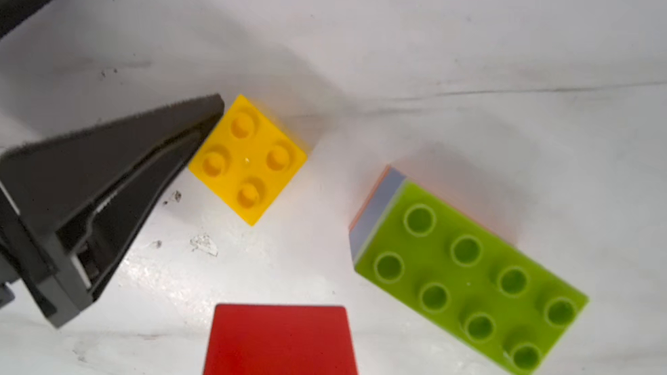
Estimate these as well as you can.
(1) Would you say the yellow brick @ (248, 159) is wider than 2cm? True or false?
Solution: true
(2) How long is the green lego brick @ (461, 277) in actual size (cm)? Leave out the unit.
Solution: 6.5
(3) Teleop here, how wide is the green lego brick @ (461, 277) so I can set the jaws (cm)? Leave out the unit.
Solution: 3.1
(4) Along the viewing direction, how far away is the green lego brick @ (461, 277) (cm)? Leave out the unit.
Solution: 13.9
